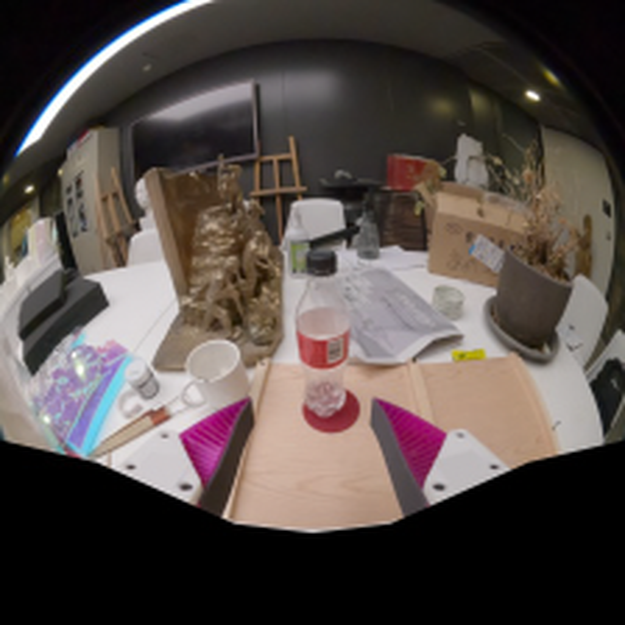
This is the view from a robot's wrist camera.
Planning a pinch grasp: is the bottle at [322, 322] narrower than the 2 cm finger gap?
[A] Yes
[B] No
B

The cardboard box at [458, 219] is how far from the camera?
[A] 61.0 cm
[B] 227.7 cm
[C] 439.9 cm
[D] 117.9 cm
A

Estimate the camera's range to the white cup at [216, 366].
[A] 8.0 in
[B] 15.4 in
B

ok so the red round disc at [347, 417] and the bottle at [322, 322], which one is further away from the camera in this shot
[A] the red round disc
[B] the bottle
A

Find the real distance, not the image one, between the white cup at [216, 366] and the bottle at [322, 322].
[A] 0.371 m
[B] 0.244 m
B

